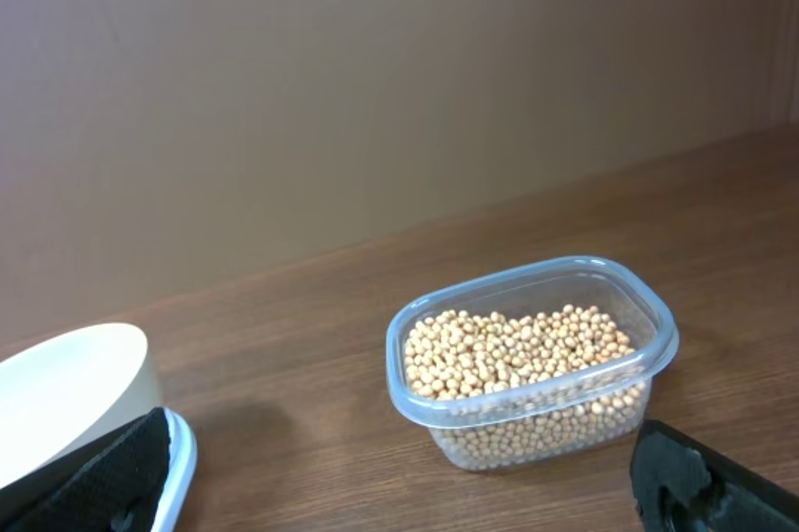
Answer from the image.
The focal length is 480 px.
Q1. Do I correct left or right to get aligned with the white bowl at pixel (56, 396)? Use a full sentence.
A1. To reach the white bowl at pixel (56, 396), the hand has to go left.

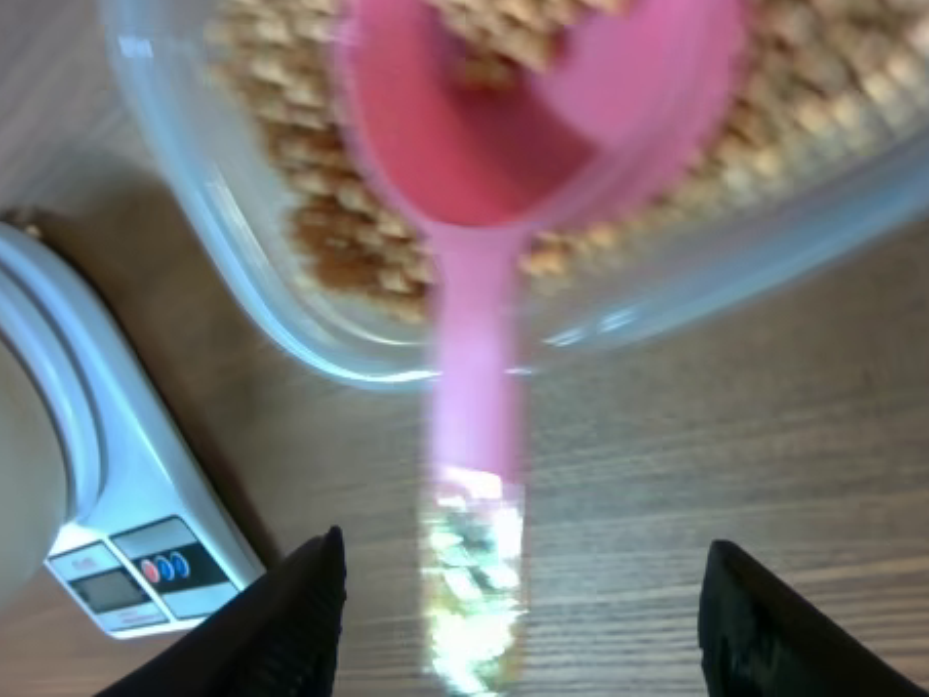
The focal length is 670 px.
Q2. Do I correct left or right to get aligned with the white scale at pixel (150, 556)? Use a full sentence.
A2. To reach the white scale at pixel (150, 556), the hand has to go left.

